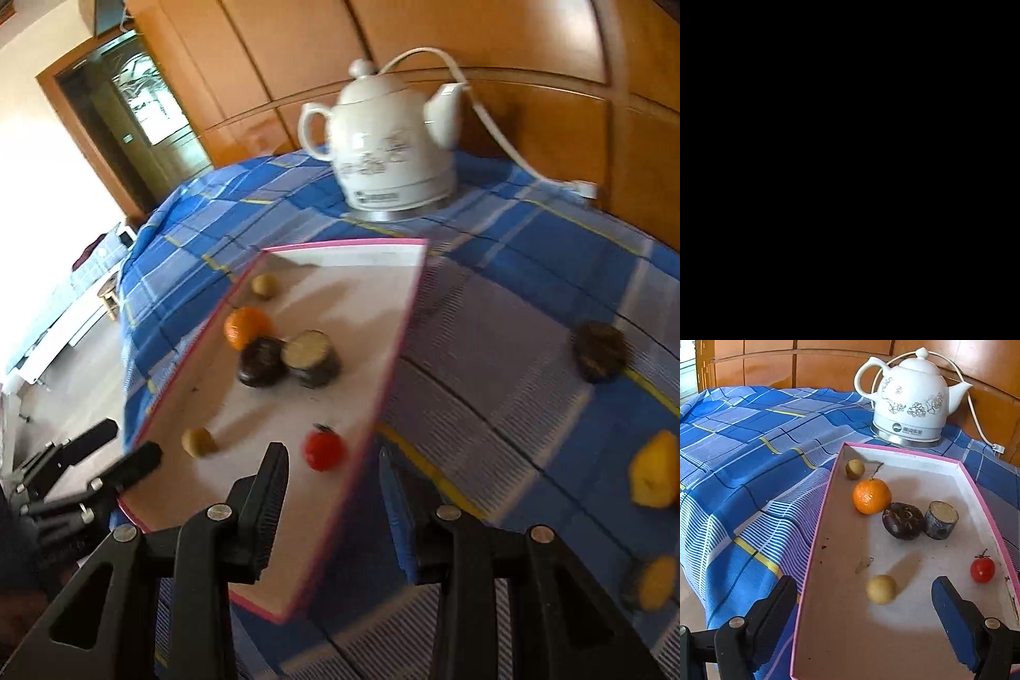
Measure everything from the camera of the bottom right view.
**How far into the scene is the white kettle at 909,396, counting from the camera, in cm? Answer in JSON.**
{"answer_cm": 33.2}

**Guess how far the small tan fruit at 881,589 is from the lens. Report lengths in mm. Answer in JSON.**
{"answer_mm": 158}

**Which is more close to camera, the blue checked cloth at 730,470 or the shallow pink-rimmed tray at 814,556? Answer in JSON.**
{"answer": "shallow pink-rimmed tray"}

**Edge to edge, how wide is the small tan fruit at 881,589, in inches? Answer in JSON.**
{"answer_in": 1.0}

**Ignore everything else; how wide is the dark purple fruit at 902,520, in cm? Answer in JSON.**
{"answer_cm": 4.4}

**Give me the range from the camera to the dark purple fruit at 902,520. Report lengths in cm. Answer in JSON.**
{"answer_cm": 20.4}

